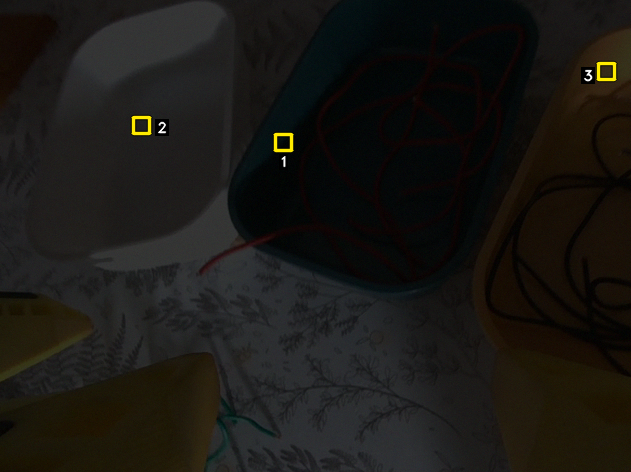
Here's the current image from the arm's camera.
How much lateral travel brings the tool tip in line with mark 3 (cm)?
18.4 right

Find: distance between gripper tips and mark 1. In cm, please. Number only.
25.0

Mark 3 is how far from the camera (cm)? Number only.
29.9

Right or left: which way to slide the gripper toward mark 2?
left

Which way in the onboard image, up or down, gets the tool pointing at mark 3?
up

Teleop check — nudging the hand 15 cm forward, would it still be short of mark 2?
Yes

